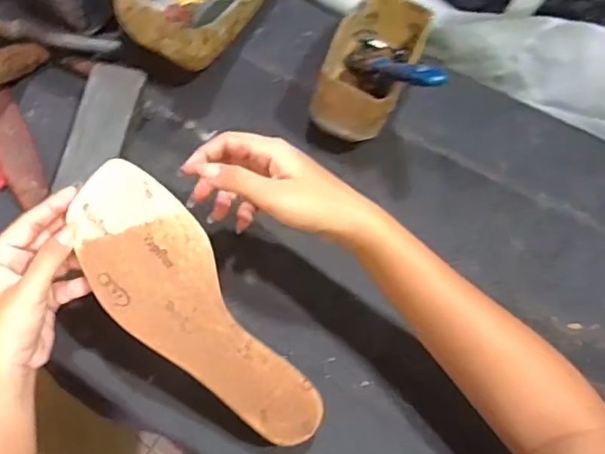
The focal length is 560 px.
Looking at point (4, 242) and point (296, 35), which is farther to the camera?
point (296, 35)

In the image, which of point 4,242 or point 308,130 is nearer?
point 4,242

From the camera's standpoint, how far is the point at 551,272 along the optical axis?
0.575 m

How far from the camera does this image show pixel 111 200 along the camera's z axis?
37.5cm

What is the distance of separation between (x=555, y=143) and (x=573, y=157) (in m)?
0.021

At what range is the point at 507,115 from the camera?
62.0 cm

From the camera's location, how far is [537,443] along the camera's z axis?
37.2 centimetres

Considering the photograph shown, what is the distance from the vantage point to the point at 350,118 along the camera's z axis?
53.9 centimetres

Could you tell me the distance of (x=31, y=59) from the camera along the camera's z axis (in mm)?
556

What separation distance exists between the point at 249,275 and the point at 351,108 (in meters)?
0.171

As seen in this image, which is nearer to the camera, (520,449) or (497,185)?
(520,449)

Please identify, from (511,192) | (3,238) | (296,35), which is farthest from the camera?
(296,35)

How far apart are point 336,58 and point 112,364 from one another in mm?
374

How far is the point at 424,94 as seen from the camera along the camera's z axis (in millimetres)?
590

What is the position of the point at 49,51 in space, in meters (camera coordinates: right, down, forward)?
(-0.273, -0.188, 0.588)

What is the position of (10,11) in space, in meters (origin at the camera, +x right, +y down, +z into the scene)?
(-0.336, -0.247, 0.625)

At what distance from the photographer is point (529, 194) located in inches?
23.05

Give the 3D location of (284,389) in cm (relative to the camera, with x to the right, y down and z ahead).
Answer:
(-1.4, 11.8, 39.8)

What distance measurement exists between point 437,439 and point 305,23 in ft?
1.488

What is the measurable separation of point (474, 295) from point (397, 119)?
0.267 metres

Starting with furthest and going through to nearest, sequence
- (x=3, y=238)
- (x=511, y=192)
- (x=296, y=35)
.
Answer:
1. (x=296, y=35)
2. (x=511, y=192)
3. (x=3, y=238)

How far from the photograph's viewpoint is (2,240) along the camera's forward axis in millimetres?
352

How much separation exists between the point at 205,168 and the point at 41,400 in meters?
0.943
